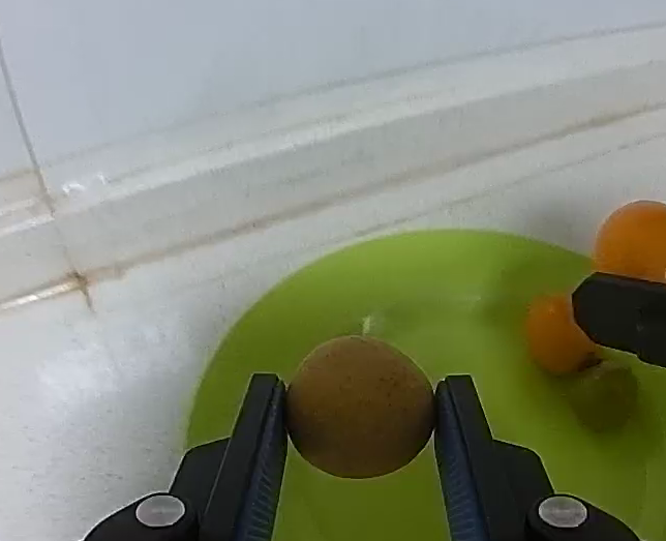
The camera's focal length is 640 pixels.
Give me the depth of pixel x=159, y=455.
around 23.9 cm
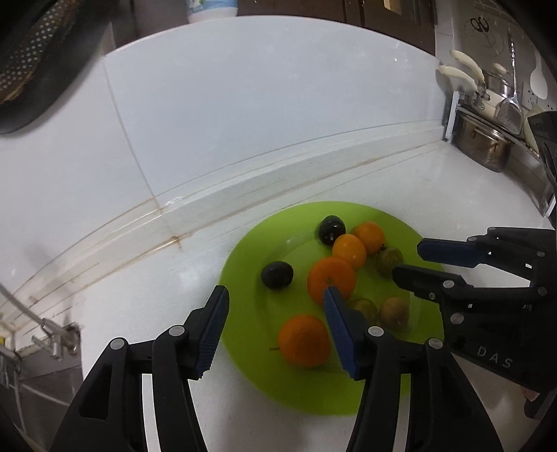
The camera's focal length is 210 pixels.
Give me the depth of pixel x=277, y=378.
around 12.7 cm
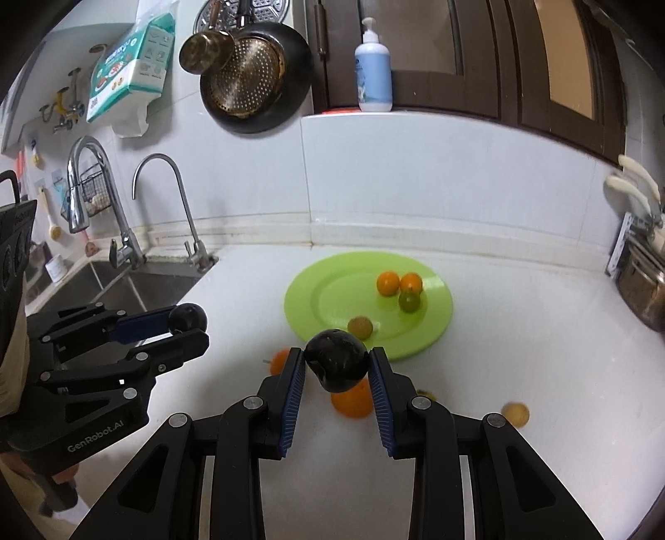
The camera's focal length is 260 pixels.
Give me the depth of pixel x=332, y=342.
around 11.3 cm
